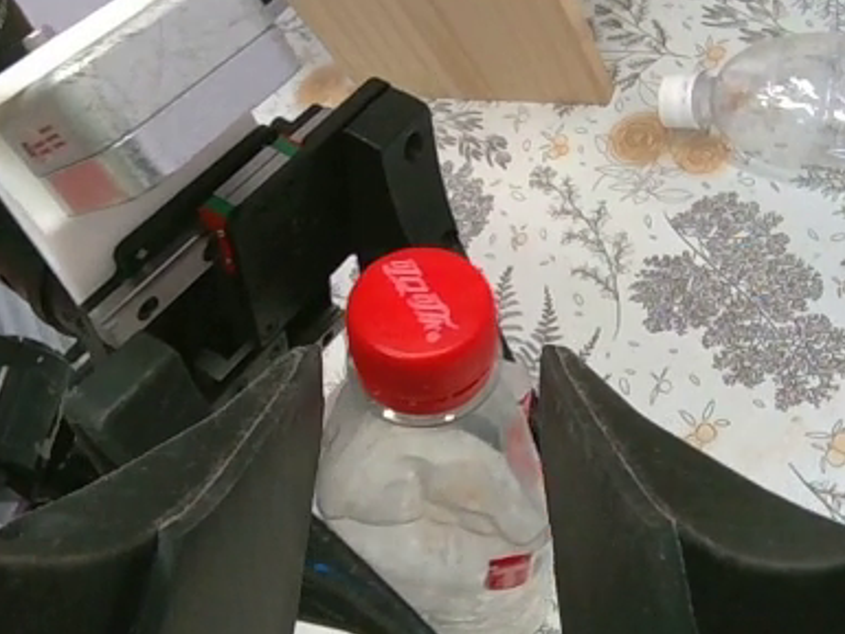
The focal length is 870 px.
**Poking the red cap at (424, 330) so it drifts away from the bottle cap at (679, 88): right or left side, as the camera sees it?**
right

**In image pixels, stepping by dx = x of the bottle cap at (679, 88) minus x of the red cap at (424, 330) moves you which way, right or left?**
right

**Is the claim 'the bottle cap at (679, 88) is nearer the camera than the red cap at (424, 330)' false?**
yes

